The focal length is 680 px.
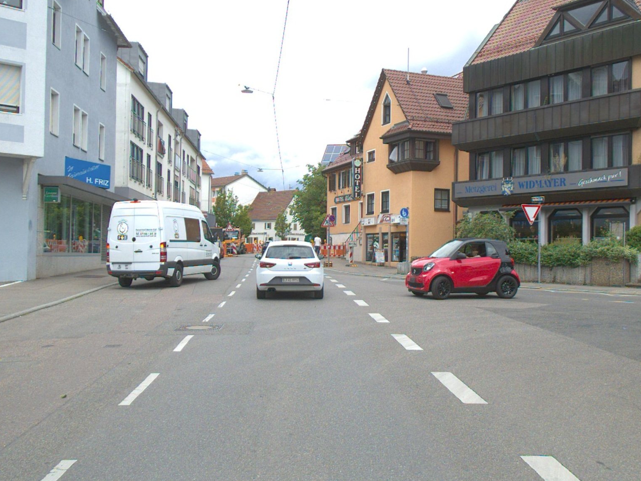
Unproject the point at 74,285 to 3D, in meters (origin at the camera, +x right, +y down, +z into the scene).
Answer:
(-7.85, 1.36, 21.54)

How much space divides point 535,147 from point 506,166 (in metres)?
1.54

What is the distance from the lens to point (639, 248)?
78.7 feet

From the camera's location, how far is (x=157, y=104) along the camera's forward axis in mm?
50066

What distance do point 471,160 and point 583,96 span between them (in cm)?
607

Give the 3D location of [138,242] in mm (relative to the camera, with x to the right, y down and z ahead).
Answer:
(-5550, 68, 20593)

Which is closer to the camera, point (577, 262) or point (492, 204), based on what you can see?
point (577, 262)

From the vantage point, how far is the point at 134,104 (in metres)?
43.1

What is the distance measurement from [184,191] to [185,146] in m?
4.11

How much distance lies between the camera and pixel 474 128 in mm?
32640

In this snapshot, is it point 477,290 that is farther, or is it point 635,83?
point 635,83

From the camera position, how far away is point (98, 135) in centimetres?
3009

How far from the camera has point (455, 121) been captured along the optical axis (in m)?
40.9

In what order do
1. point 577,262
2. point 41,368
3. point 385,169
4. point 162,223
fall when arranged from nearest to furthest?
point 41,368, point 162,223, point 577,262, point 385,169

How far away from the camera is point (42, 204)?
23080 mm

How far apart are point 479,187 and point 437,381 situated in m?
25.9

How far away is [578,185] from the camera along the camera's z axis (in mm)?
28400

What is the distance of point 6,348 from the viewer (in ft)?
32.7

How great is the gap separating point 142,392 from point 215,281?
17901 millimetres

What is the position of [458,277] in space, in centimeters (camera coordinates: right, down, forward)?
(360, 93, 1761)

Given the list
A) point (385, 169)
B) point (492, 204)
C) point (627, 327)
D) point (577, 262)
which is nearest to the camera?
point (627, 327)

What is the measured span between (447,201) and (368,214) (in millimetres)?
6020

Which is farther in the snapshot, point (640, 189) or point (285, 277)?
point (640, 189)
